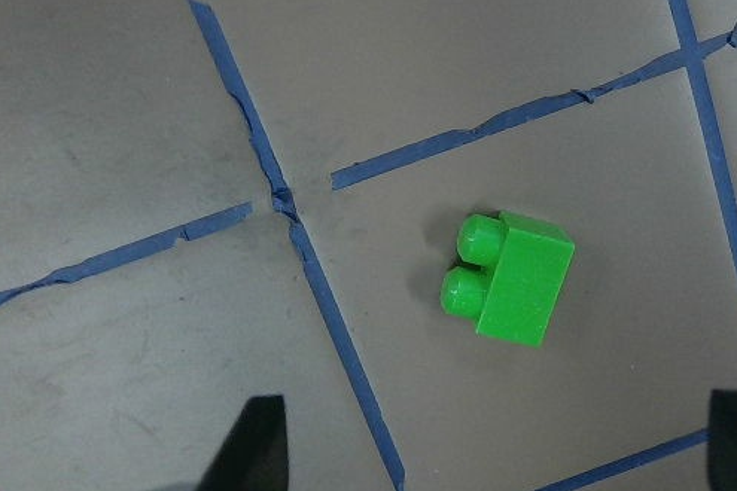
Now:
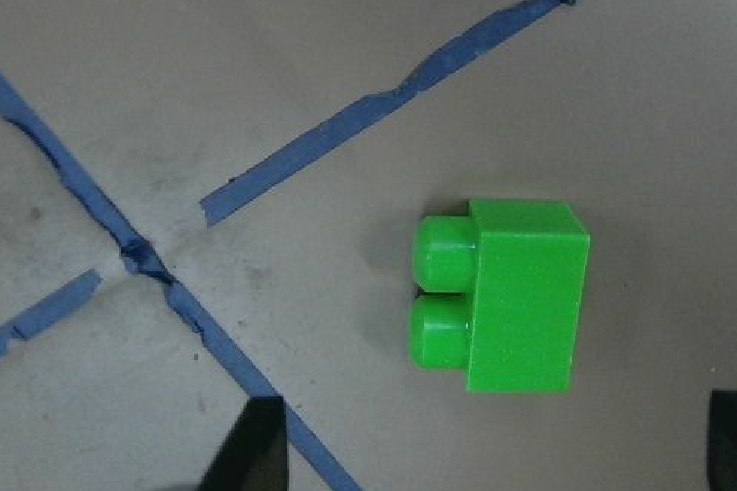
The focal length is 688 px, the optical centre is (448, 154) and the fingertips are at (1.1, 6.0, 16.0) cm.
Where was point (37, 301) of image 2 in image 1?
[206, 215]
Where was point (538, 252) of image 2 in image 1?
[541, 249]
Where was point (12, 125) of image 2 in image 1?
[232, 97]
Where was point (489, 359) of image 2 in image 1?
[494, 314]
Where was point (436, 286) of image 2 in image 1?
[473, 258]
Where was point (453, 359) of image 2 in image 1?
[472, 310]
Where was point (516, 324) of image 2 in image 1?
[517, 294]
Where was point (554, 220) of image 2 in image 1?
[554, 232]
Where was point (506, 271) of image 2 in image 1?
[519, 258]
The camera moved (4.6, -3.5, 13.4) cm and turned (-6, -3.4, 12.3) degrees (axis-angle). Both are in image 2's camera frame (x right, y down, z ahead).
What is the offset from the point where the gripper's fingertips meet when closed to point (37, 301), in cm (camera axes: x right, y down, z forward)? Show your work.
Match in image 1: (206, 215)
Lens distortion: small
Without the rotation = (206, 215) rotated by (6, 3.4, -12.3) degrees = (263, 187)
Disparity in x = 263 − 37 = 226 px
Pixels from centre = 263 − 448 = -185 px
Depth = (focal length × move right − pixels from centre × move ahead) ÷ disparity = (688 × 4.6 − (-185) × 13.4) ÷ 226 = (3164.8 − (-2479)) ÷ 226 = 5643.8 ÷ 226 = 25.0 cm
Right of the camera = (x − centre x) × depth ÷ focal length = (37 − 448) × 25.0 ÷ 688 = -14.9 cm
Down from the camera = (y − centre y) × depth ÷ focal length = (301 − 154) × 25.0 ÷ 688 = 5.3 cm
From the fingertips = (right, down, depth) − fingertips = (-14.9, 5.3, 25.0) − (1.1, 6.0, 16.0) = (-16.0, -0.7, 9.0) cm
Between the fingers? no
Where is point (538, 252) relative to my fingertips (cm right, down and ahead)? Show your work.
Match in image 1: (541, 249)
Lens distortion: small
Without the rotation = (541, 249) rotated by (6, 3.4, -12.3) degrees = (592, 151)
Disparity in y = 151 − 252 = -101 px
Pixels from centre = 151 − 154 = -3 px
Depth = (focal length × move down − pixels from centre × move ahead) ÷ disparity = (688 × (-3.5) − (-3) × 13.4) ÷ (-101) = (-2408 − (-40.2)) ÷ (-101) = -2367.8 ÷ (-101) = 23.4 cm
Right of the camera = (x − centre x) × depth ÷ focal length = (538 − 448) × 23.4 ÷ 688 = 3.1 cm
Down from the camera = (y − centre y) × depth ÷ focal length = (252 − 154) × 23.4 ÷ 688 = 3.3 cm
From the fingertips = (right, down, depth) − fingertips = (3.1, 3.3, 23.4) − (1.1, 6.0, 16.0) = (2.0, -2.7, 7.4) cm
Between the fingers? no
